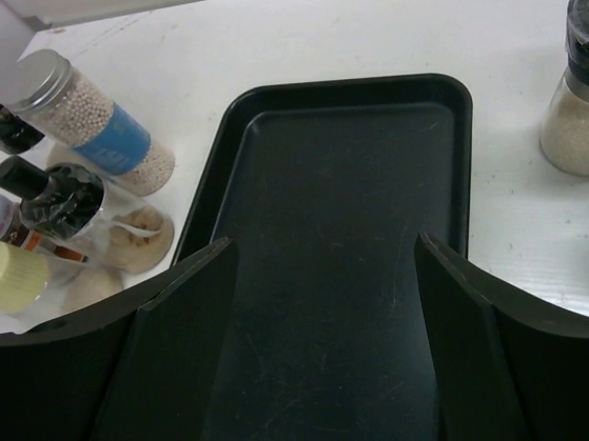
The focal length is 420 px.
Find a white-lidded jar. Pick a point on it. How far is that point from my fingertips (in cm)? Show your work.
Where the fingertips would meet: at (325, 245), depth: about 14.9 cm
White-lidded jar: at (47, 93), depth: about 31.4 cm
Ahead = object depth - fingertip depth = 31.4 - 14.9 = 16.5 cm
Right of the fingertips: about -21.8 cm
Down from the fingertips: about -9.5 cm
Total distance = sqrt(ahead^2 + right^2 + down^2) = sqrt(16.5^2 + (-21.8)^2 + (-9.5)^2) = 28.9 cm
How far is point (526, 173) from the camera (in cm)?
32.3
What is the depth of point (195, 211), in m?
0.373
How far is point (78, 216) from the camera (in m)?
0.308
